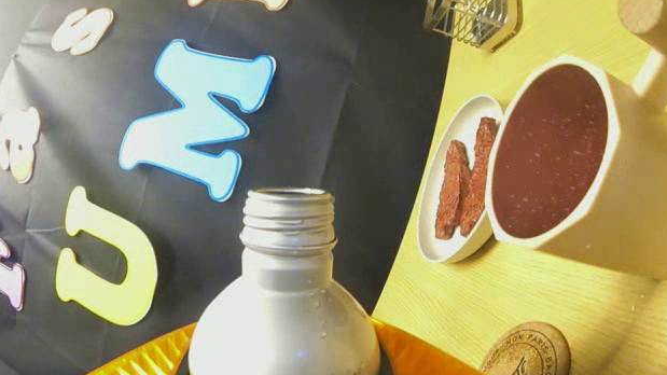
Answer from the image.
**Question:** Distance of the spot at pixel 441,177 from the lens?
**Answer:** The camera is 44.1 cm from the spot at pixel 441,177.

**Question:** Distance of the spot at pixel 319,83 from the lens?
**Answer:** The camera is 65.8 cm from the spot at pixel 319,83.

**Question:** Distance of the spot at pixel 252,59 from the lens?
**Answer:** The camera is 66.5 cm from the spot at pixel 252,59.

